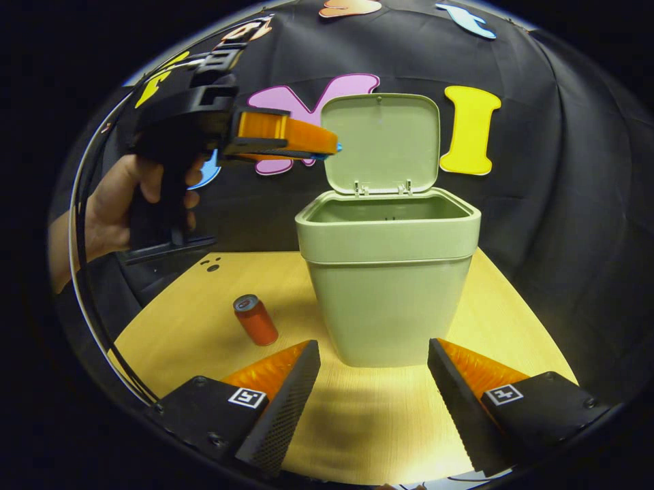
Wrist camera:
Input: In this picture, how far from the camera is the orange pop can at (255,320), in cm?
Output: 36.6
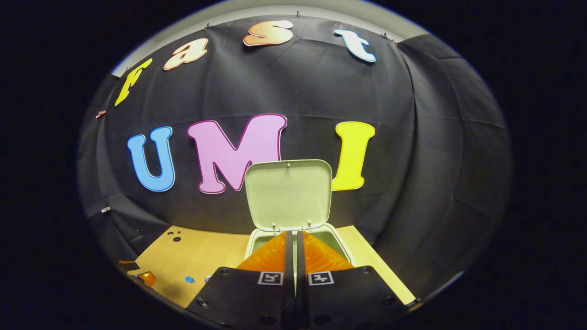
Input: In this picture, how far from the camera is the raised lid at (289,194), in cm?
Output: 30.5
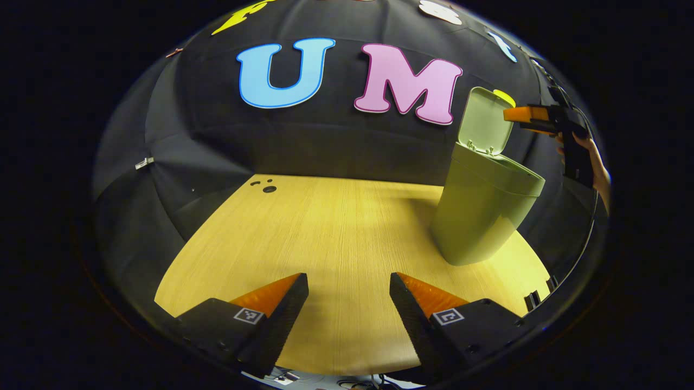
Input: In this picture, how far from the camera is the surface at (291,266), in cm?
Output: 31.4
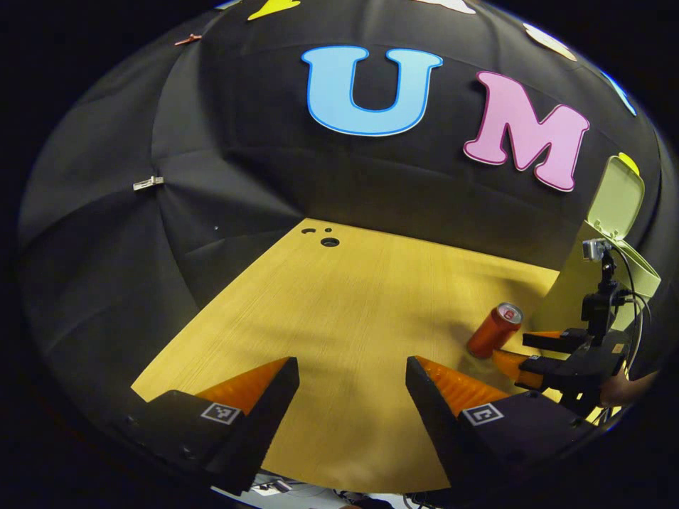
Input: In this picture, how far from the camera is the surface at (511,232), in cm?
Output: 51.7
